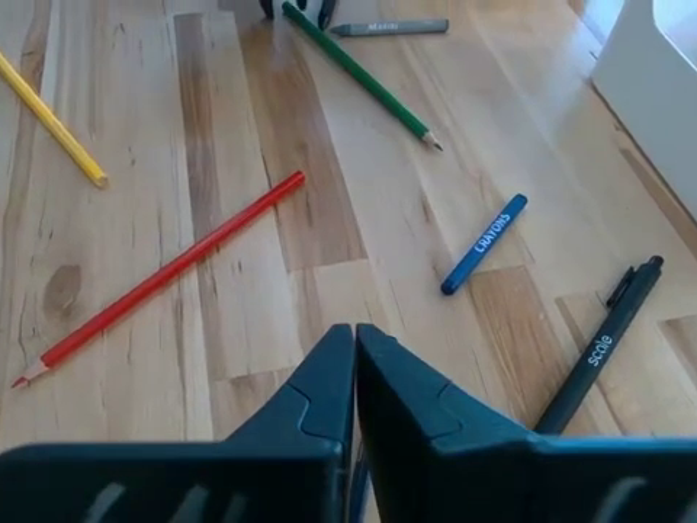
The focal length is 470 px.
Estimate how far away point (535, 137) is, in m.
0.30
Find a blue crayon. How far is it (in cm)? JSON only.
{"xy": [455, 281], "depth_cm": 23.5}
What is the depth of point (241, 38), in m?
0.33
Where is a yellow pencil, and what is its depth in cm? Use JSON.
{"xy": [83, 160], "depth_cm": 26.4}
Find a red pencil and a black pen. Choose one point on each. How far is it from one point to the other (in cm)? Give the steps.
Red pencil: pixel (103, 320), depth ≈ 21.8 cm
Black pen: pixel (635, 285), depth ≈ 23.7 cm
Difference in the image plane ≈ 26.1 cm
Depth difference = 23.7 - 21.8 = 1.9 cm
Distance = √(difference in the image plane² + depth difference²) = √(26.1² + 1.9²) = 26.2 cm
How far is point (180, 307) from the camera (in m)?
0.23
